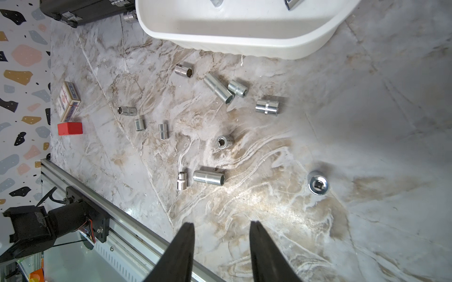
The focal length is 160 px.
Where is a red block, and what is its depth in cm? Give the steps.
Location: (68, 128)
Opposite edges: (58, 129), (82, 127)
Size in the image = √((82 - 58)² + (129 - 127)²) = 24 px
Real size ≈ 5.8 cm
Depth = focal length × real size / size in the image = 160 × 5.8 / 24 = 38.7 cm
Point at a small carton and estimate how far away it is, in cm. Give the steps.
Location: (68, 103)
Opposite edges: (61, 122), (74, 85)
Size in the image = √((74 - 61)² + (122 - 85)²) = 39 px
Real size ≈ 10.1 cm
Depth = focal length × real size / size in the image = 160 × 10.1 / 39 = 41.4 cm
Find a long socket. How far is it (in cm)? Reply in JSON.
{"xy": [203, 176], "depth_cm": 23.4}
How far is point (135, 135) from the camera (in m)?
0.319
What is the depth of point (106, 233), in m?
0.381
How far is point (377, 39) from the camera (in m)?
0.152
